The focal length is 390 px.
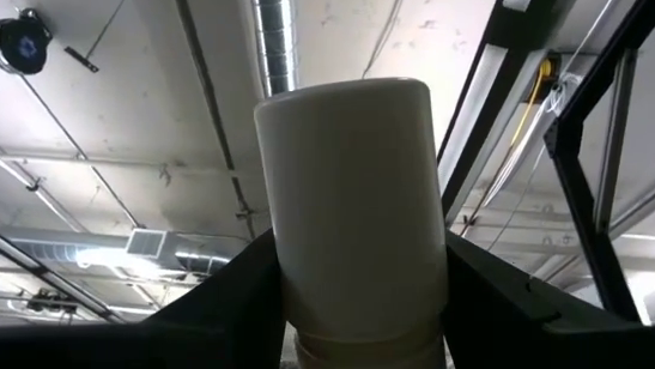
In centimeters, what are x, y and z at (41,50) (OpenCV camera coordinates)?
(-150.7, -70.3, 199.0)

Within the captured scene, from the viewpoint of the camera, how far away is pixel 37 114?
8.089 feet

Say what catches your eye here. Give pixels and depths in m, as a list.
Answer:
- pill bottle (351, 209): 0.077 m

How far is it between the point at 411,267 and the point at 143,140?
286.9cm

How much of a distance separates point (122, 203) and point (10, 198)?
0.990m

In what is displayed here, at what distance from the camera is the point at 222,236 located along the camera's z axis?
3.574 meters

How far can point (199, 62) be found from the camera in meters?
2.077

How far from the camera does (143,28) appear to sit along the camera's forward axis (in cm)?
194.1

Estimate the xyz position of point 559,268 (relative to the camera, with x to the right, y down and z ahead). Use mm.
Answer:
(1975, 718, 3307)

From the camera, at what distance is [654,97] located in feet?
6.704

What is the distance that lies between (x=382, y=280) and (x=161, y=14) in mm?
2155

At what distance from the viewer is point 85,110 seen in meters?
2.424

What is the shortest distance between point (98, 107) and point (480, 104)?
88.73 inches

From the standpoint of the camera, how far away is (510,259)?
3270 mm

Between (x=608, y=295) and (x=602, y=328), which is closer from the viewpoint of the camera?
(x=602, y=328)

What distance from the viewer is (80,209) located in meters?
3.282

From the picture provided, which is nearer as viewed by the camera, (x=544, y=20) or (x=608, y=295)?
(x=608, y=295)

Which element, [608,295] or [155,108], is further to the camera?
[155,108]
